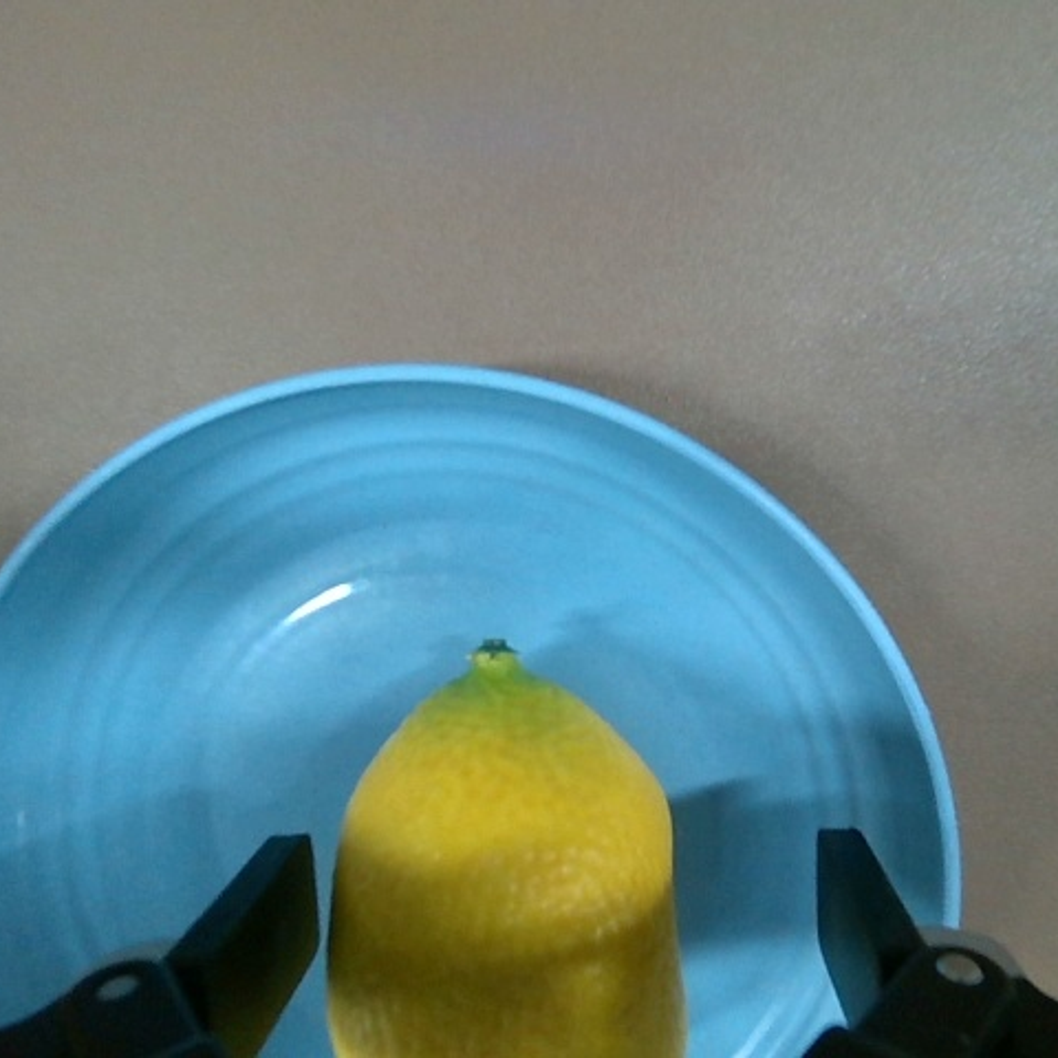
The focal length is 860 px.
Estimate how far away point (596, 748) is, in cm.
13.5
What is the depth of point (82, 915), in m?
0.17
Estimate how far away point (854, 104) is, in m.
0.16
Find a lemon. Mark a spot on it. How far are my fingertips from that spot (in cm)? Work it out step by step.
Where the fingertips would meet: at (568, 843), depth ≈ 16.4 cm
Lemon: at (508, 860), depth ≈ 12.0 cm
Forward = object depth − fingertip depth = 12.0 − 16.4 = -4.4 cm
Right of the fingertips ≈ -0.6 cm
Down from the fingertips ≈ -1.4 cm
Distance = √(forward² + right² + down²) = √((-4.4)² + (-0.6)² + (-1.4)²) = 4.7 cm
